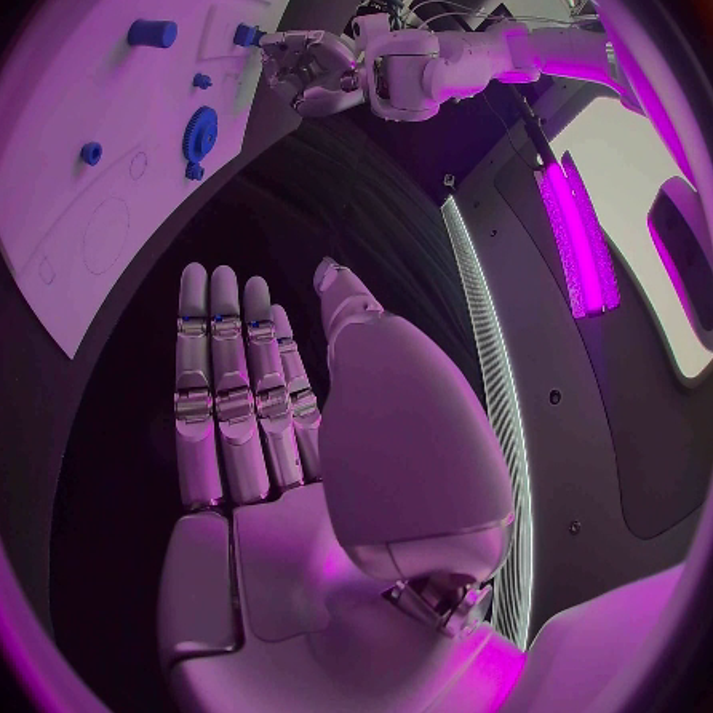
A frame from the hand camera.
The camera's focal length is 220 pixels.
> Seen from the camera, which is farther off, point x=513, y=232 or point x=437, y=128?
point x=437, y=128
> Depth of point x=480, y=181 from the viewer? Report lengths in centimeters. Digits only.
236
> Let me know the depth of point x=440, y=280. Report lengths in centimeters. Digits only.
182
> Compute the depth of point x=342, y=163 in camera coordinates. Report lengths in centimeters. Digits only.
135
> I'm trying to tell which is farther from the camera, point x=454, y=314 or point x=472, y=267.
point x=472, y=267
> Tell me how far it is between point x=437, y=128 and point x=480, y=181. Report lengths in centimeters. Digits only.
83
